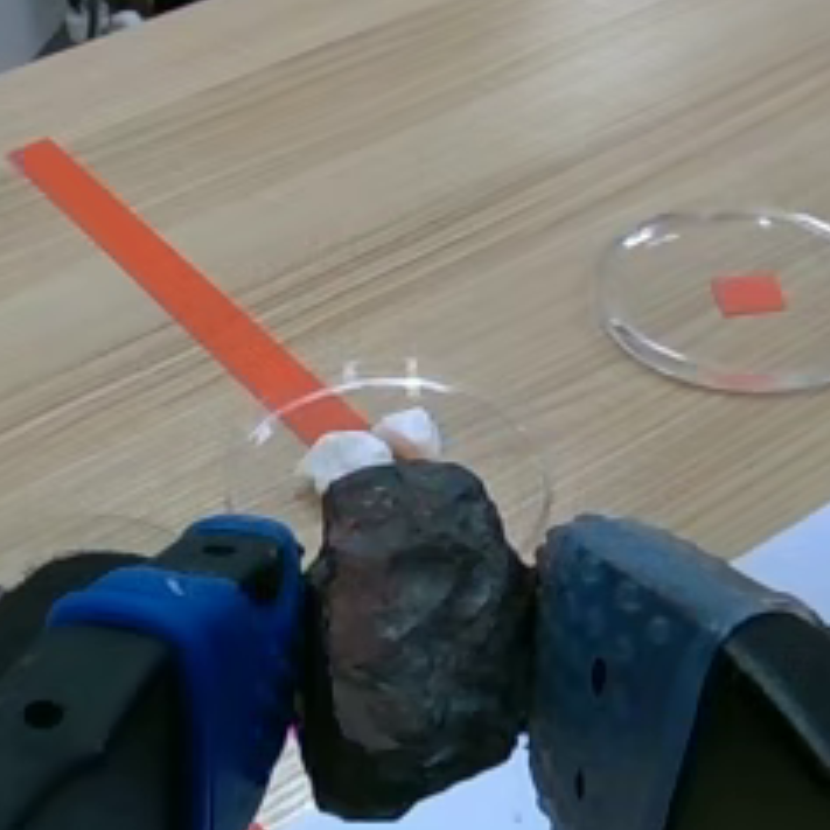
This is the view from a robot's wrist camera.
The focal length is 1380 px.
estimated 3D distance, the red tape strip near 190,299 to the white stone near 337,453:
10.5 cm
